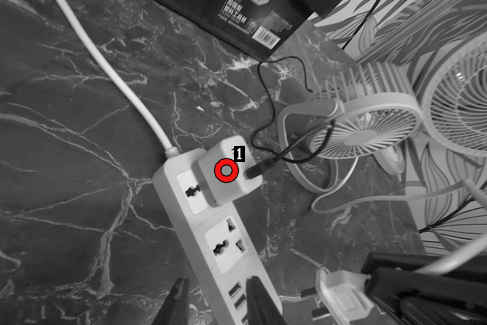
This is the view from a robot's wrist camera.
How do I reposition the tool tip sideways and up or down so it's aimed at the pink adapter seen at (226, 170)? 0.7 cm to the right / 2.5 cm up
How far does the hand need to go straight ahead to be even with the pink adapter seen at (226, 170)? 6.4 cm
